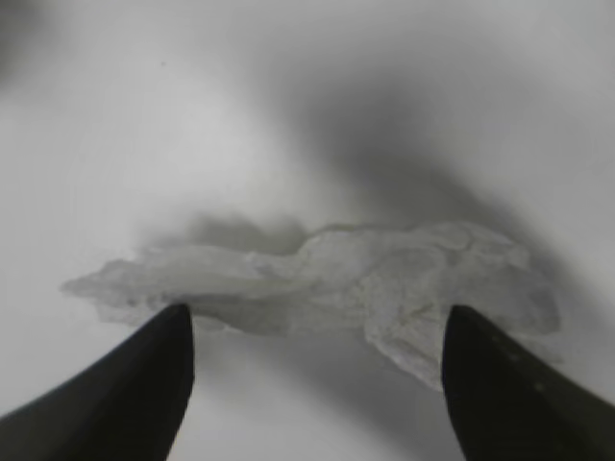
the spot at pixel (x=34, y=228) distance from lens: 0.136 m
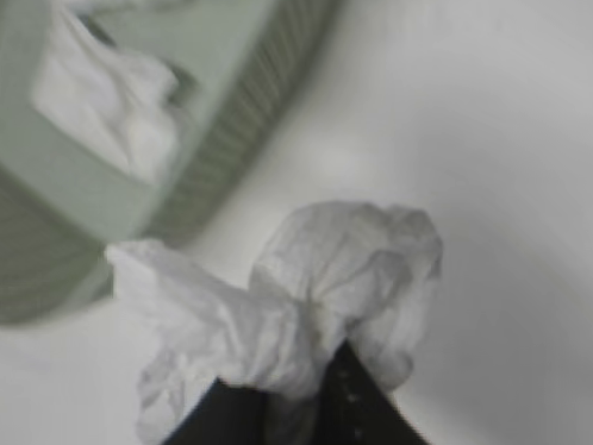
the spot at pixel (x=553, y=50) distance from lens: 0.231 m
